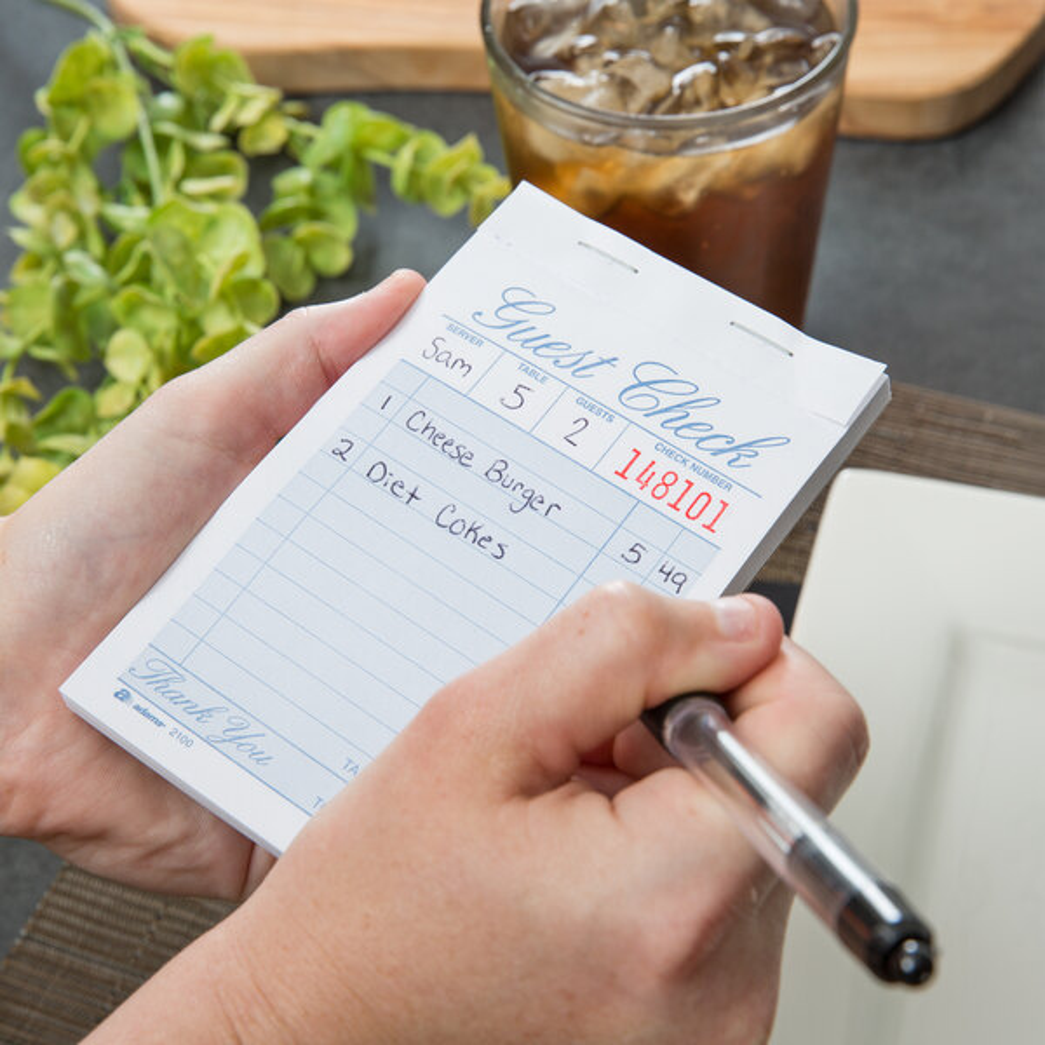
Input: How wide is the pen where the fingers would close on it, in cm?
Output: Around 1.2 cm.
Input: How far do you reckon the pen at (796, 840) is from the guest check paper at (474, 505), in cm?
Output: Around 11.6 cm.
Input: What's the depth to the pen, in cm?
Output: Around 33.6 cm.
